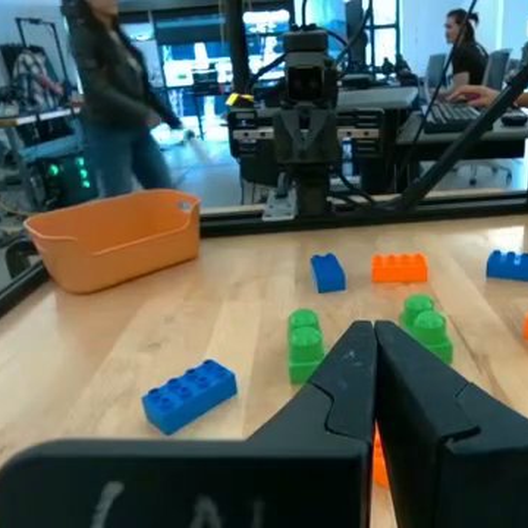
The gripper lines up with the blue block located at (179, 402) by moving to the left.
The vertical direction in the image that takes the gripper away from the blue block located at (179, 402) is up.
